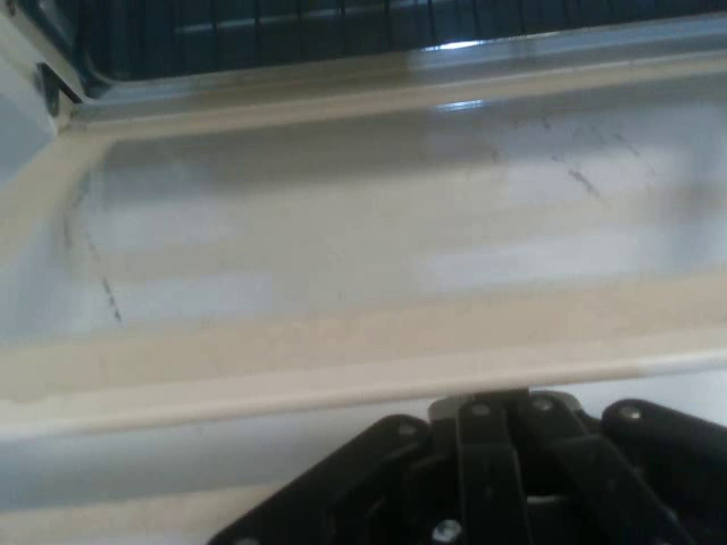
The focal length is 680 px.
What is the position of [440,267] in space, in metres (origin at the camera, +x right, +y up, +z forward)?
(0.043, 0.002, 0.387)

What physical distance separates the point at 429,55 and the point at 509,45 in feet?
0.149

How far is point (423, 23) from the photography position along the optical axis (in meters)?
0.398

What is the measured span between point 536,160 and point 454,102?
5.8 cm

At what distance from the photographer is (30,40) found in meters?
0.320

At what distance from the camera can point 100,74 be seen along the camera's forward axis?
37.5 cm

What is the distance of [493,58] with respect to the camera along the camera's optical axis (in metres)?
0.393

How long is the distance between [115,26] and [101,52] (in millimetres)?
20

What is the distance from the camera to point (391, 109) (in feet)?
1.277

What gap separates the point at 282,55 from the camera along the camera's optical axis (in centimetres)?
40.0

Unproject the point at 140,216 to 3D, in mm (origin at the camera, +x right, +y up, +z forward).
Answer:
(-128, 32, 394)

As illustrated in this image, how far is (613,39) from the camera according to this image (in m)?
0.389

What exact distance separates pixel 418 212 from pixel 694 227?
153 mm

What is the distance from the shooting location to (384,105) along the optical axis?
0.389m

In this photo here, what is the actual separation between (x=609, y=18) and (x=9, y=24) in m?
0.308

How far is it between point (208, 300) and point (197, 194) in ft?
0.201

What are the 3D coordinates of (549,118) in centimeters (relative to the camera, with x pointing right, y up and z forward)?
(10.7, 8.9, 40.0)

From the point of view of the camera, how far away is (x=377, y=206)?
0.396m
